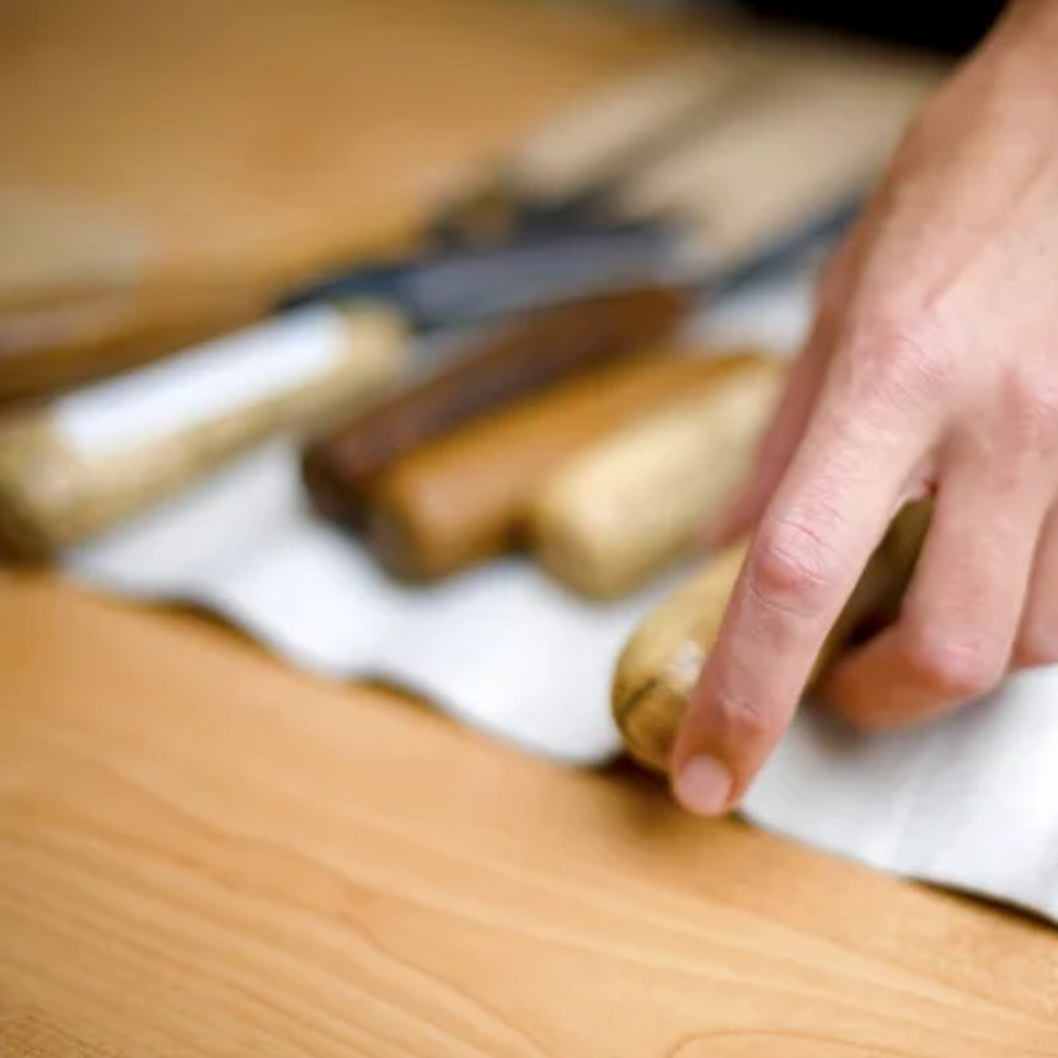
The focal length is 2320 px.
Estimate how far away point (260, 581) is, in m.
0.499
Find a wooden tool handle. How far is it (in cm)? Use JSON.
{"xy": [514, 460], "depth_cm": 50.4}
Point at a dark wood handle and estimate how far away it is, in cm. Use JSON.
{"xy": [482, 388], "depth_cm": 52.1}
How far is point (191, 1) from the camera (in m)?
0.775
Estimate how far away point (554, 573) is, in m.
0.497
